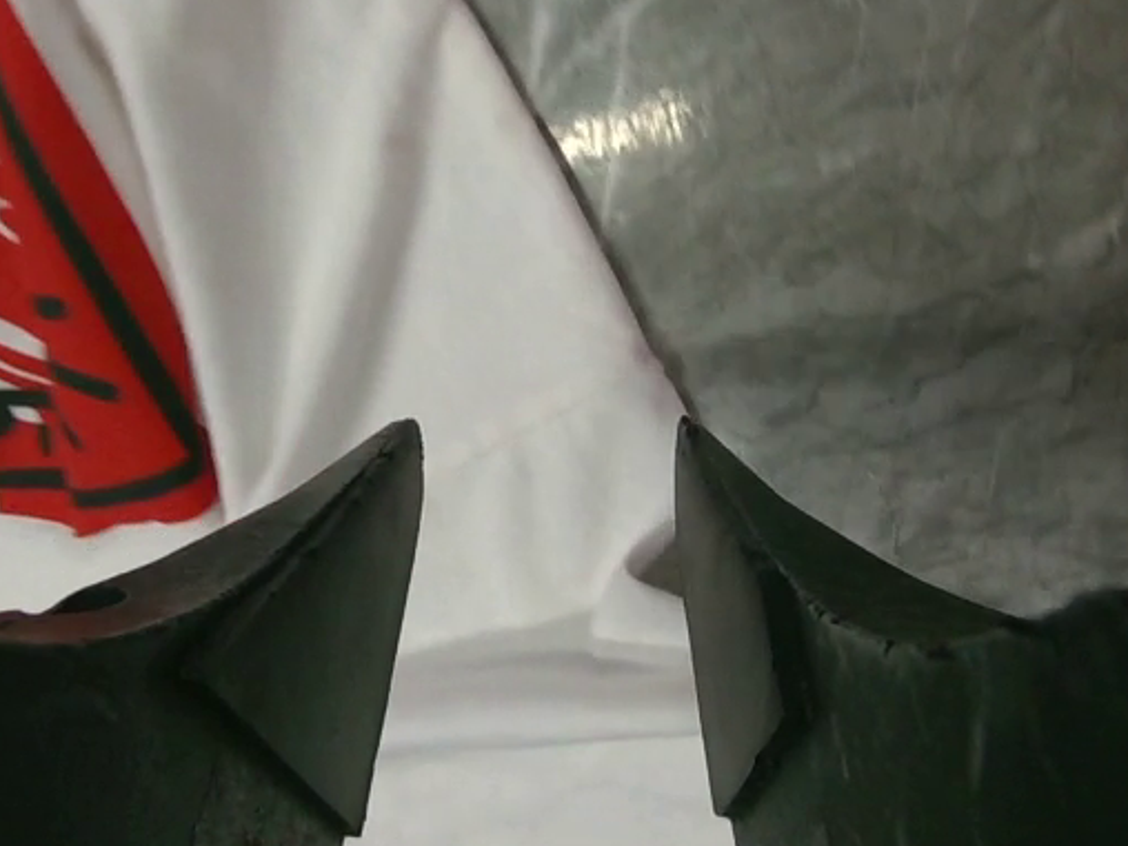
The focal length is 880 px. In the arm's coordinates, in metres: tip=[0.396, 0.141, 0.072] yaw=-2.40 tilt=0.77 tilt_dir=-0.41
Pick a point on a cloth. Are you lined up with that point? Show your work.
Cloth: at (209, 198)
Spot straight below the gripper: (642, 376)
Error right in the image ≈ -0.118 m
Error up in the image ≈ 0.039 m
Image right, in the arm's axes = (cos(yaw), sin(yaw)) = (cos(-2.40), sin(-2.40)) = (-0.737, -0.675)
Image up, in the arm's axes = (-sin(yaw), cos(yaw)) = (0.675, -0.737)
Move = error right × image right + error up × image up = -0.118 × (-0.737, -0.675) + 0.039 × (0.675, -0.737) = (0.113, 0.051) m
Goal = tip + move = (0.396, 0.141) + (0.113, 0.051) = (0.509, 0.192) m
Distance to move = √(0.113² + 0.051²) = 0.124 m
Lined up (within 0.02 m)? 0.124 ≥ 0.02, so no
